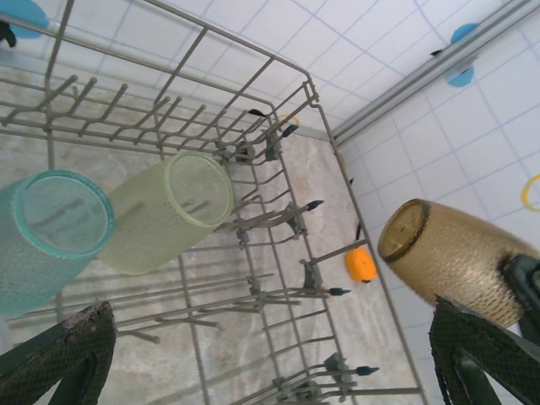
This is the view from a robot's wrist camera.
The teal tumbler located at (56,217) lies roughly one hundred forty-seven millimetres from the fingertips.
